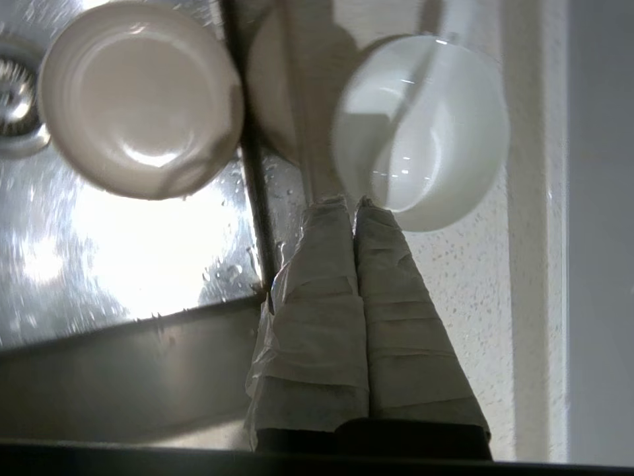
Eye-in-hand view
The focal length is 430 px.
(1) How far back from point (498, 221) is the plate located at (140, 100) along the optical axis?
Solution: 0.115 m
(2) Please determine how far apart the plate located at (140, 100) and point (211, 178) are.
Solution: 0.111 m
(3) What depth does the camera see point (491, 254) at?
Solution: 0.344 m
